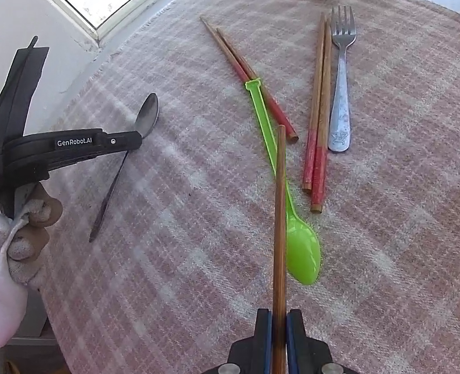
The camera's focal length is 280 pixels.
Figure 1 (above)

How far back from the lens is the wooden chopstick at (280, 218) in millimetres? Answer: 127 mm
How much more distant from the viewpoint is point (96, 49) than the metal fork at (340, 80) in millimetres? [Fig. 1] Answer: 302 mm
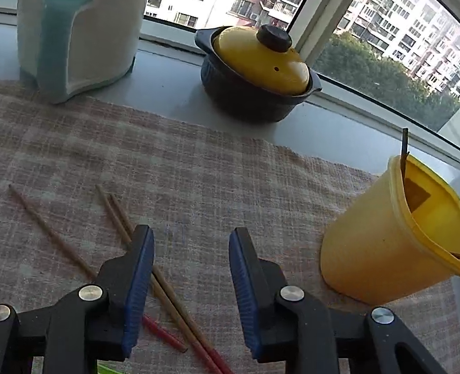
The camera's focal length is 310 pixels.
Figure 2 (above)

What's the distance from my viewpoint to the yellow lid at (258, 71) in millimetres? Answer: 368 mm
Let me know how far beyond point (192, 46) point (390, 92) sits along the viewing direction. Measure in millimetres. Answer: 146 mm
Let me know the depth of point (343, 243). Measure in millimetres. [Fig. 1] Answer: 156 mm
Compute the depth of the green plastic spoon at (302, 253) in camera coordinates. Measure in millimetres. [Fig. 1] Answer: 157 mm
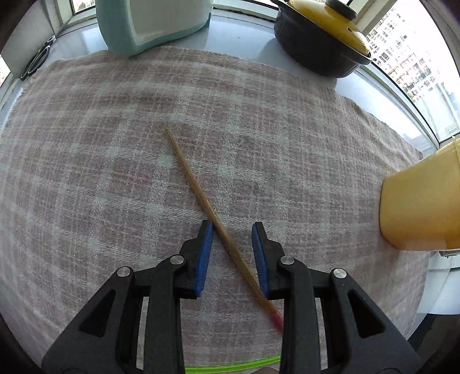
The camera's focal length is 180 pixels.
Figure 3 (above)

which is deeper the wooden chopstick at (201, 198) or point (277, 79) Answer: point (277, 79)
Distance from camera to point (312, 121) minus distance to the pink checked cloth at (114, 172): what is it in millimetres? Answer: 54 mm
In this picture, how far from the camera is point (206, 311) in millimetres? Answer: 109 mm
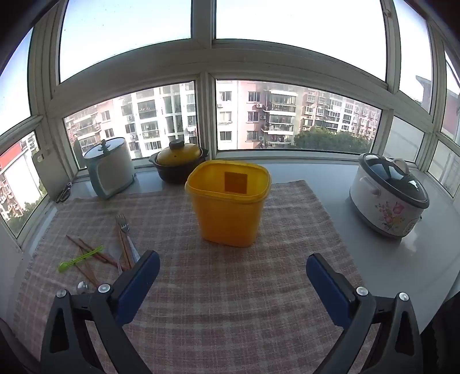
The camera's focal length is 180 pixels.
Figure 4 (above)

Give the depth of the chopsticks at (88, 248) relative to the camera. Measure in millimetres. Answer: 332 mm
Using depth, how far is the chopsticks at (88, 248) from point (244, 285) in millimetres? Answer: 399 mm
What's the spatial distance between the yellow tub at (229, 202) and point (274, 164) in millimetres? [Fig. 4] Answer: 439 mm
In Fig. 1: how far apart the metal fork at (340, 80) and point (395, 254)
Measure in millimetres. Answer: 145 mm
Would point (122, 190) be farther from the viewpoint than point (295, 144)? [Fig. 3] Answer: no
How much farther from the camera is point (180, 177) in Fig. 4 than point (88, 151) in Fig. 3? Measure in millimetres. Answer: 410 mm
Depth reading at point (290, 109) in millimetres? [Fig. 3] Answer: 171 mm
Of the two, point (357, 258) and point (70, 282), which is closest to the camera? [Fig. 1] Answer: point (357, 258)
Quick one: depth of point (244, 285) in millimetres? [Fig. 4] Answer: 295 mm
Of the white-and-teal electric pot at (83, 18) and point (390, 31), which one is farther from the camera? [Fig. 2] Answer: point (390, 31)
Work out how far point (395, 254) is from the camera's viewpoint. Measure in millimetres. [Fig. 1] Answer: 139 mm
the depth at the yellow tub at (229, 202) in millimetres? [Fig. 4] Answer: 273 mm
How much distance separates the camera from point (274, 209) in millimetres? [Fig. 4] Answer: 457 mm
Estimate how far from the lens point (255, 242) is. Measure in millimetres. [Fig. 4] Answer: 375 mm
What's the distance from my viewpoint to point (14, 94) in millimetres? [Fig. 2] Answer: 294 mm
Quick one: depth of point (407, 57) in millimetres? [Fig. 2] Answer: 538 mm
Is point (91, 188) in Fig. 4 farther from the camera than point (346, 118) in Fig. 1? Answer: yes
